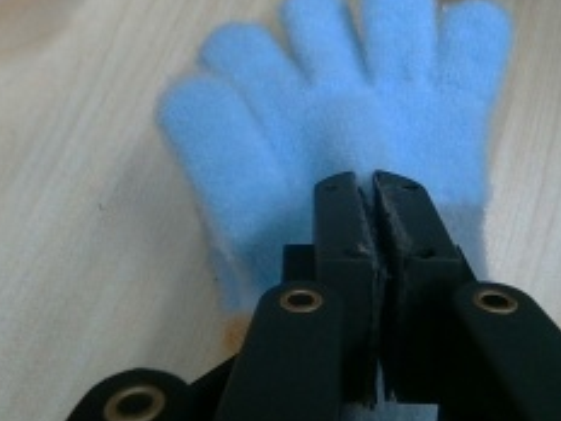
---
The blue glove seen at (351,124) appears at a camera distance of 122 mm.
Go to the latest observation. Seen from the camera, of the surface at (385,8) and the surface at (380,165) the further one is the surface at (385,8).
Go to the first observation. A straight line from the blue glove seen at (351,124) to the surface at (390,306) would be 54 mm long.
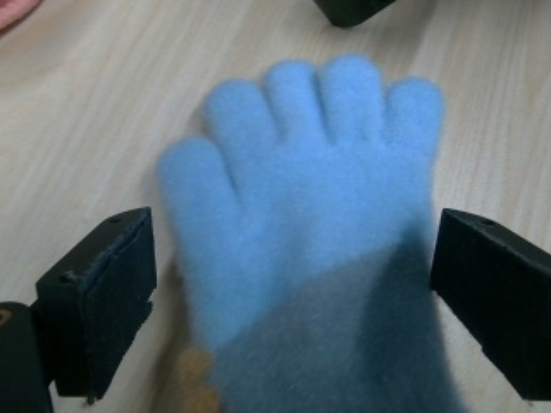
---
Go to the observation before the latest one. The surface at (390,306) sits 81 mm from the camera.
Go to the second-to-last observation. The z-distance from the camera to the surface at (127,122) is 153 mm.
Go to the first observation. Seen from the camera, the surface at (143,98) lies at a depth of 156 mm.
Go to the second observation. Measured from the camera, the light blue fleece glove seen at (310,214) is 102 mm away.
